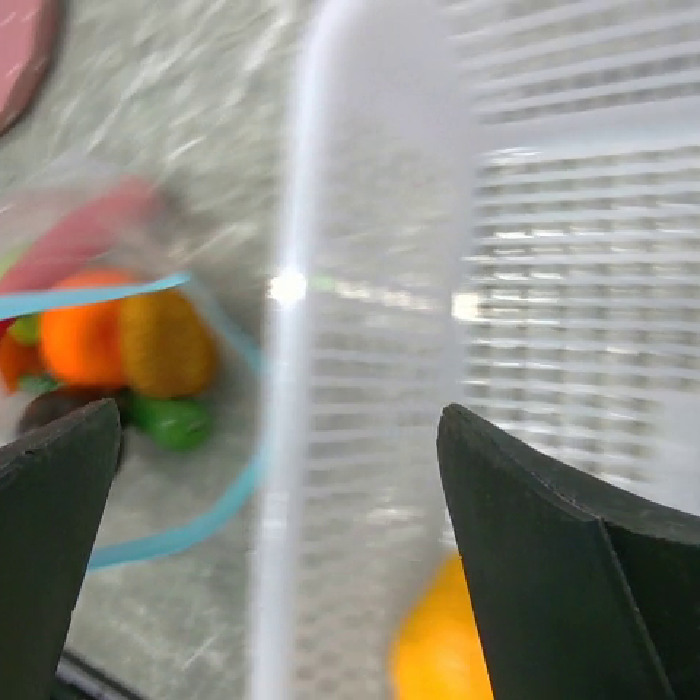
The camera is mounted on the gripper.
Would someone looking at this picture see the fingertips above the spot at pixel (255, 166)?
no

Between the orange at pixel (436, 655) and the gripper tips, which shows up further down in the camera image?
the orange at pixel (436, 655)

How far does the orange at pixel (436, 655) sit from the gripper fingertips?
13.5 centimetres

